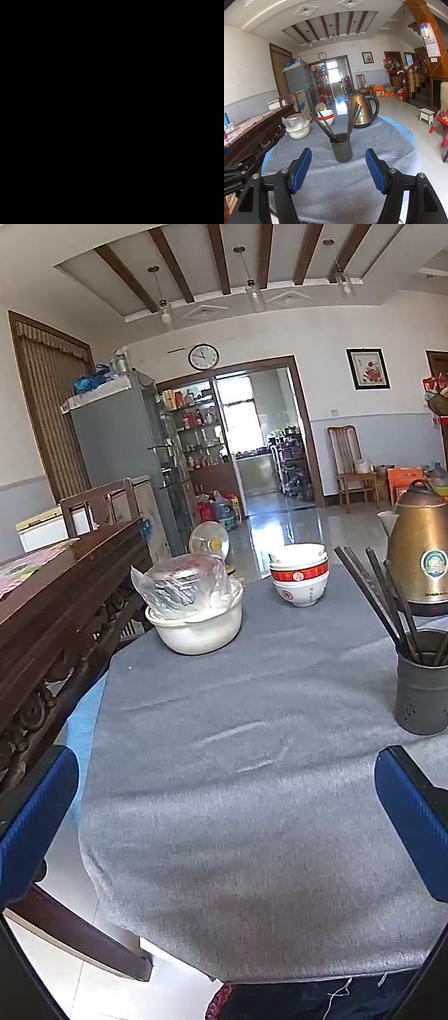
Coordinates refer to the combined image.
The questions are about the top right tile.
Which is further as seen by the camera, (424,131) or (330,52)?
(330,52)

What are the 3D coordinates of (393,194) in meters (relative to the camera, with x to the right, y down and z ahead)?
(0.040, 0.056, 0.048)

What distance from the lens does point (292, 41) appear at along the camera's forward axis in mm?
2816

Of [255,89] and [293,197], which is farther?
[255,89]

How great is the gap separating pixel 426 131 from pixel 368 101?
1.391 m

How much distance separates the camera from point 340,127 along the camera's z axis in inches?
28.43

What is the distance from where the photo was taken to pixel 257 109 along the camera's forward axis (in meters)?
1.620

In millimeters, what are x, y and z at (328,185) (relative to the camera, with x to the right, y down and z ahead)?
(-25, 247, 293)

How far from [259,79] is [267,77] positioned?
34.7 cm

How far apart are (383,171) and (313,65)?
5084mm

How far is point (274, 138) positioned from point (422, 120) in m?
2.332

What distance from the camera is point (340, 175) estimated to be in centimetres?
32.8

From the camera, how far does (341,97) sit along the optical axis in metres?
5.025

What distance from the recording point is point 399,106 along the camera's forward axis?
2.511 meters

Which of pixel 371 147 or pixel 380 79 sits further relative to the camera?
pixel 380 79

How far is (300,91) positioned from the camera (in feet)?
8.052

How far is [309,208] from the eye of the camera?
0.205 metres
